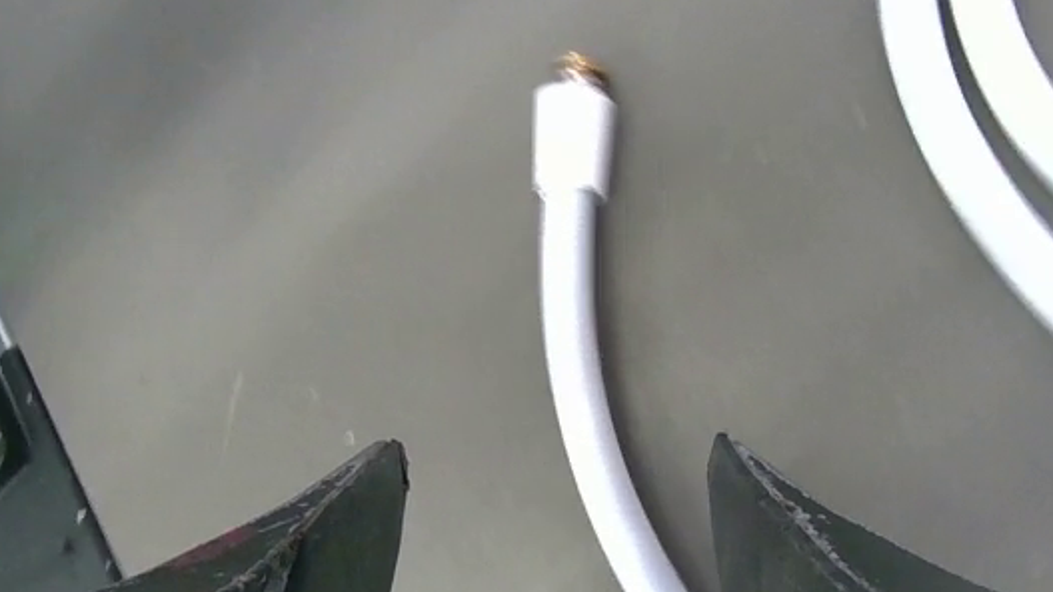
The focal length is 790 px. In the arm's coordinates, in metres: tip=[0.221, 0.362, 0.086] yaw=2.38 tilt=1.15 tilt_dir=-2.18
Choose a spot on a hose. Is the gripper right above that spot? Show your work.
Hose: pixel (600, 433)
Where the gripper would land: (640, 490)
Offset right in the picture ≈ -0.010 m
Offset up in the picture ≈ 0.015 m
Picture right, in the arm's axes = (cos(yaw), sin(yaw)) = (cos(2.38), sin(2.38)) = (-0.724, 0.690)
Picture up, in the arm's axes = (-sin(yaw), cos(yaw)) = (-0.690, -0.724)
Move = offset right × picture right + offset up × picture up = -0.010 × (-0.724, 0.690) + 0.015 × (-0.690, -0.724) = (-0.003, -0.018) m
Target = tip + move = (0.221, 0.362) + (-0.003, -0.018) = (0.218, 0.344) m
Length of the move = √((-0.003)² + (-0.018)²) = 0.018 m
Lined up (within 0.02 m)? 0.018 < 0.02, so yes
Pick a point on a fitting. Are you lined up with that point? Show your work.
Fitting: pixel (578, 131)
Where the gripper would land: (640, 490)
Offset right in the picture ≈ -0.015 m
Offset up in the picture ≈ 0.104 m
Picture right, in the arm's axes = (cos(yaw), sin(yaw)) = (cos(2.38), sin(2.38)) = (-0.724, 0.690)
Picture up, in the arm's axes = (-sin(yaw), cos(yaw)) = (-0.690, -0.724)
Move = offset right × picture right + offset up × picture up = -0.015 × (-0.724, 0.690) + 0.104 × (-0.690, -0.724) = (-0.061, -0.086) m
Target = tip + move = (0.221, 0.362) + (-0.061, -0.086) = (0.160, 0.276) m
Length of the move = √((-0.061)² + (-0.086)²) = 0.105 m
Lined up (within 0.02 m)? 0.105 ≥ 0.02, so no
